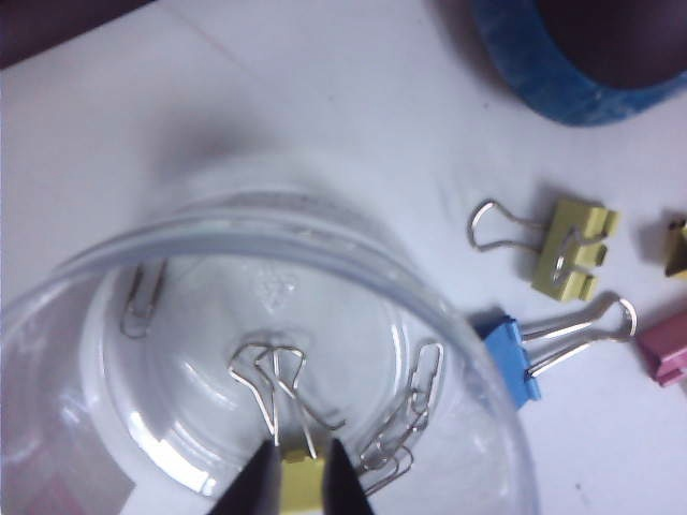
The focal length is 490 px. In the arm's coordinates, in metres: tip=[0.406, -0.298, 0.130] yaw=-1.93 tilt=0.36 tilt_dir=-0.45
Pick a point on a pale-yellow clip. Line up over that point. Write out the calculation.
Pale-yellow clip: pixel (300, 483)
Going straight down, the gripper lands at: (315, 371)
Gap right in the image: about -0.003 m
Gap up in the image: about -0.028 m
Image right, in the arm's axes = (cos(yaw), sin(yaw)) = (cos(-1.93), sin(-1.93)) = (-0.352, -0.936)
Image up, in the arm's axes = (-sin(yaw), cos(yaw)) = (0.936, -0.352)
Move = gap right * image right + gap up * image up = -0.003 * (-0.352, -0.936) + (-0.028) * (0.936, -0.352) = (-0.025, 0.013) m
Target = tip + move = (0.406, -0.298) + (-0.025, 0.013) = (0.381, -0.285) m
Distance to move = sqrt((-0.025)^2 + 0.013^2) = 0.028 m
Already lined up (within 0.02 m)? 0.028 >= 0.02, so no
